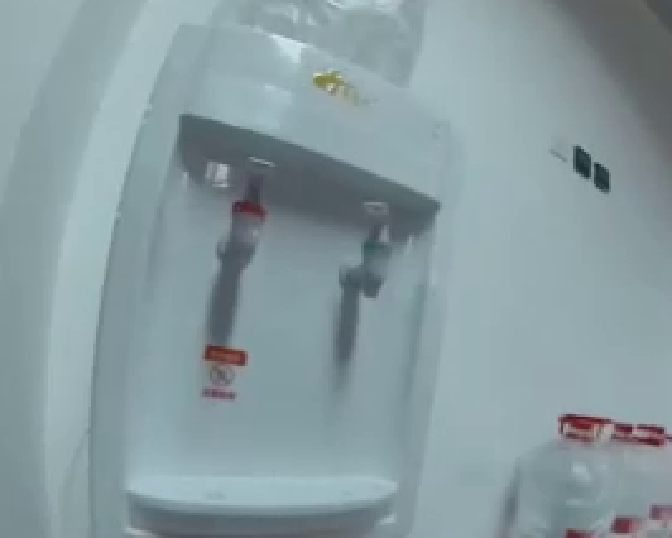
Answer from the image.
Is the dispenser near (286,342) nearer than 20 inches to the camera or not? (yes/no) Yes.
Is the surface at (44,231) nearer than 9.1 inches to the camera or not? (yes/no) No.
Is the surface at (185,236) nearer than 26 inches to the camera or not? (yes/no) Yes.
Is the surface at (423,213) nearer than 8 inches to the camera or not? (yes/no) No.
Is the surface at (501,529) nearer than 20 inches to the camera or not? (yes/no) No.
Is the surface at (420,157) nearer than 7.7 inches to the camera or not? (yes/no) No.
